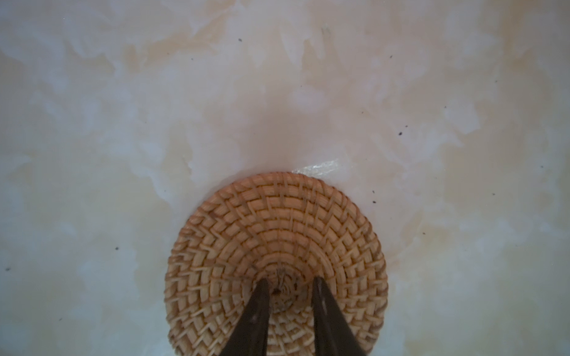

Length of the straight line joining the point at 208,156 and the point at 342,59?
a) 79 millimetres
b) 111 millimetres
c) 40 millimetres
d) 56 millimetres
a) 79 millimetres
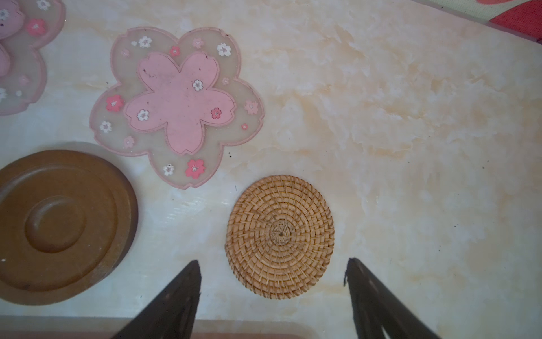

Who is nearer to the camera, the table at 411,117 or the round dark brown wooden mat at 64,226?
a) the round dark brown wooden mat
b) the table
a) the round dark brown wooden mat
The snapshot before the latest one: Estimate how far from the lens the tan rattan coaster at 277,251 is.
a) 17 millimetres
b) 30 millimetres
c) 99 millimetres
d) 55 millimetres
c) 99 millimetres
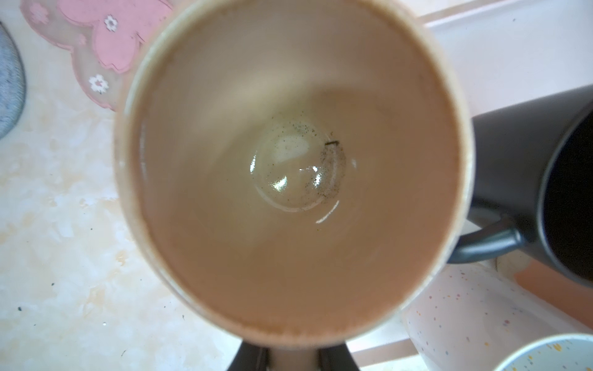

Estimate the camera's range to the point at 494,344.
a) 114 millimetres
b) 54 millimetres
a) 114 millimetres
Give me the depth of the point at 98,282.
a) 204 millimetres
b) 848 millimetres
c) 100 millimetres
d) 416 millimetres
a) 204 millimetres
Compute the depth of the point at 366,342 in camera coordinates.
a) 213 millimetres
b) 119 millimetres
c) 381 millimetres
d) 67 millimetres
a) 213 millimetres
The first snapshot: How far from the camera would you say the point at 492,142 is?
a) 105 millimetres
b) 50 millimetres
a) 105 millimetres
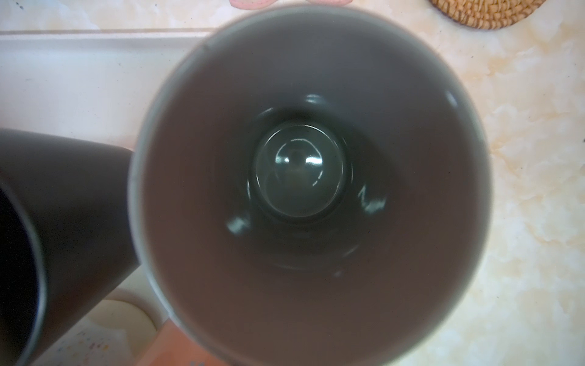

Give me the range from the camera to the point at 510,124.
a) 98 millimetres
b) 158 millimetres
b) 158 millimetres
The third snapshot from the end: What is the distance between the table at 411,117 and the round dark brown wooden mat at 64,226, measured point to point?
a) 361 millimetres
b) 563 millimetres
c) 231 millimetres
a) 361 millimetres
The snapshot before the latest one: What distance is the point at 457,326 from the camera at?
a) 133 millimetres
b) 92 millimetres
a) 133 millimetres
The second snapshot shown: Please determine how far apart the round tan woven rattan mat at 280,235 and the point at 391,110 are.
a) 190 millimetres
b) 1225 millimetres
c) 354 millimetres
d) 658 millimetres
a) 190 millimetres
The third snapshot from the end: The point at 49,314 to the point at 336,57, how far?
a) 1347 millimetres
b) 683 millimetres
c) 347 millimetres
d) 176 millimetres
c) 347 millimetres
